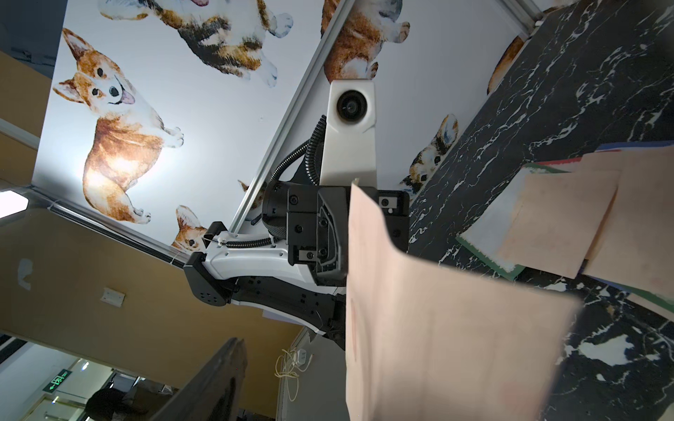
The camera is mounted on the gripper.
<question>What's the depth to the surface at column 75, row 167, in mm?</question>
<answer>About 666 mm.</answer>
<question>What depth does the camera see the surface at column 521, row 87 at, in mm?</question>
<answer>Roughly 506 mm from the viewpoint.</answer>
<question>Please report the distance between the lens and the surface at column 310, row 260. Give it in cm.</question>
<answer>The depth is 19.6 cm.</answer>
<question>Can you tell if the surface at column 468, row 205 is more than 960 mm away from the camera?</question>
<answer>no</answer>
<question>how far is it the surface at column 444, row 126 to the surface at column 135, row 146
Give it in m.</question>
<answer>~0.875 m</answer>
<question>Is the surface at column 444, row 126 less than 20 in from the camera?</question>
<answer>no</answer>
